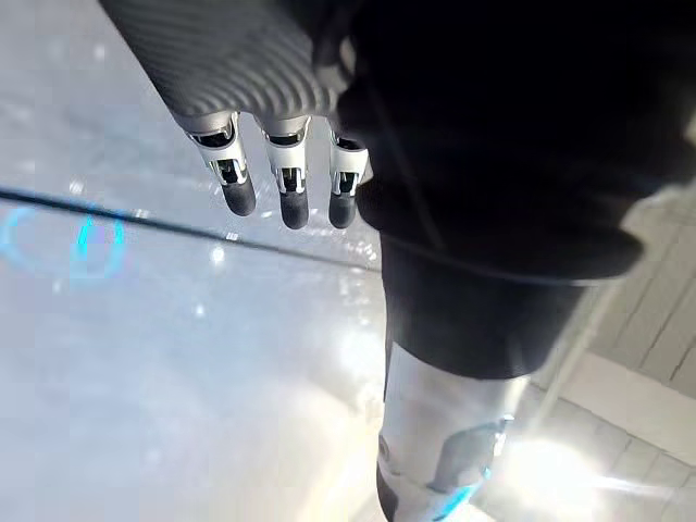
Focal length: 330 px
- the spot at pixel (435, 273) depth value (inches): 2.5
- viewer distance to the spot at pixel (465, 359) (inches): 2.6
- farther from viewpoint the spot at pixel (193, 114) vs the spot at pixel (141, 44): spot at pixel (193, 114)
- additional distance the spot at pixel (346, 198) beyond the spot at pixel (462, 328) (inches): 4.4
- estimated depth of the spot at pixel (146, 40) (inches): 2.7
